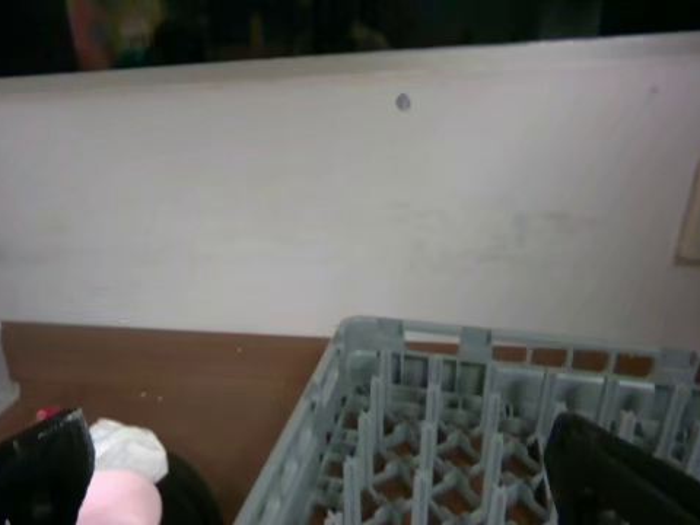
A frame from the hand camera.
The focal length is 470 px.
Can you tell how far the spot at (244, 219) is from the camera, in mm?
666 millimeters
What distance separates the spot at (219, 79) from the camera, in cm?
60.2 centimeters
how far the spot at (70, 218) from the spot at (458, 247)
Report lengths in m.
0.577 meters
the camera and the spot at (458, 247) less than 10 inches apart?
no
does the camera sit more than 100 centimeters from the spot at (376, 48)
no
